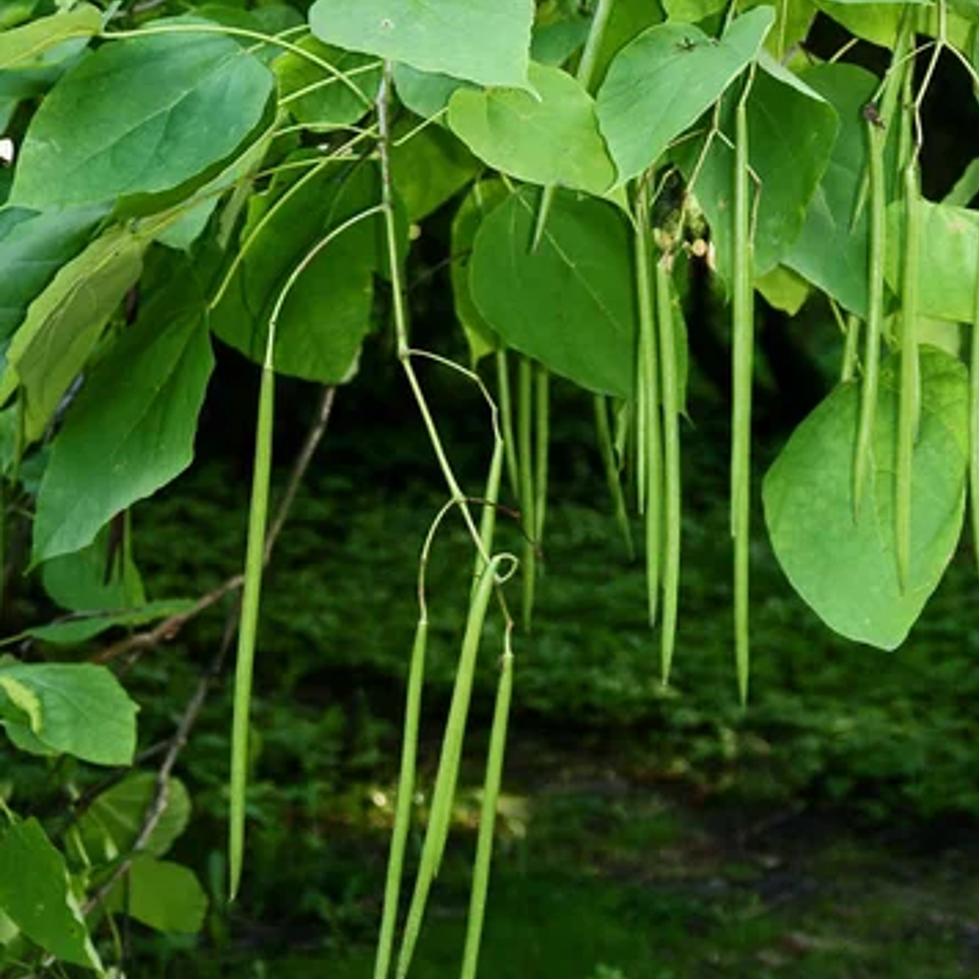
[INFO] the long green seed pod seen at x=741, y=394 length estimate: 0.3 m
[INFO] the green leaf seen at x=867, y=540 width, estimated: 0.1 m
[INFO] the long green seed pod seen at x=741, y=394 depth from viewpoint: 1.6 m
